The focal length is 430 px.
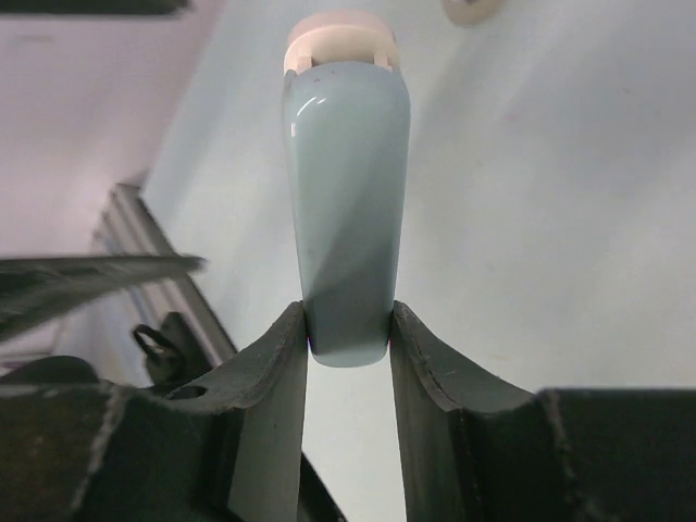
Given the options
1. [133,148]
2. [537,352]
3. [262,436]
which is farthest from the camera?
[133,148]

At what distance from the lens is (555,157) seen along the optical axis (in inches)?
7.87

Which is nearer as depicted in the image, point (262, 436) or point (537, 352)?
point (262, 436)

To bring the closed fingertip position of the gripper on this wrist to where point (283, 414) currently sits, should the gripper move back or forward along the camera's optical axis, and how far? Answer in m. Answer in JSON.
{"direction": "back", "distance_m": 0.054}

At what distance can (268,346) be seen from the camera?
0.102m

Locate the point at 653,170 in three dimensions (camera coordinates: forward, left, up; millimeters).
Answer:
(175, -125, 39)

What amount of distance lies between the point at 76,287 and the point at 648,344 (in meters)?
0.203

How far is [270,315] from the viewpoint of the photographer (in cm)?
31.6

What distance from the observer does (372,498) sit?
247 millimetres

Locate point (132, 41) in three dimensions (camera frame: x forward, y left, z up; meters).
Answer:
(0.411, 0.216, 0.217)

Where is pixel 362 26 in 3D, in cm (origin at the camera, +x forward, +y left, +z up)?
(9.7, -0.2, 5.5)

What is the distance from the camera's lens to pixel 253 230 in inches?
13.30

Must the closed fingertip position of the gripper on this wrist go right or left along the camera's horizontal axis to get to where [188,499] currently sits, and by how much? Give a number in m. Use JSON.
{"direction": "left", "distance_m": 0.019}

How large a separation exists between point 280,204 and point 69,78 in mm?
265

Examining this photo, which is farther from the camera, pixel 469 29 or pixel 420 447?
pixel 469 29

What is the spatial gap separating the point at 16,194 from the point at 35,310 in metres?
0.433

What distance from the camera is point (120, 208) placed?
1.656 ft

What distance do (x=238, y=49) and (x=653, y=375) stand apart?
15.10 inches

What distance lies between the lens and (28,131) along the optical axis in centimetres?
40.8

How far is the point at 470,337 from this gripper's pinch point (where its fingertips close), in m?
0.095

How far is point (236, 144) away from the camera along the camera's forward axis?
0.364m

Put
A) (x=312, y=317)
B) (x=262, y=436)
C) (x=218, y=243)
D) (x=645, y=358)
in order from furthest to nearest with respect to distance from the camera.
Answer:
1. (x=218, y=243)
2. (x=645, y=358)
3. (x=312, y=317)
4. (x=262, y=436)

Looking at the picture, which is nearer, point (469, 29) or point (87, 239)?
point (469, 29)

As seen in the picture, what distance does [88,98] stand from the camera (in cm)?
42.0

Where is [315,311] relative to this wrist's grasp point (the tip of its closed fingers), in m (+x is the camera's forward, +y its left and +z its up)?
(-0.022, 0.010, 0.003)

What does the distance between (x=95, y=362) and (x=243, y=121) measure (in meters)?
0.364

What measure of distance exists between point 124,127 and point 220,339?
27.2cm
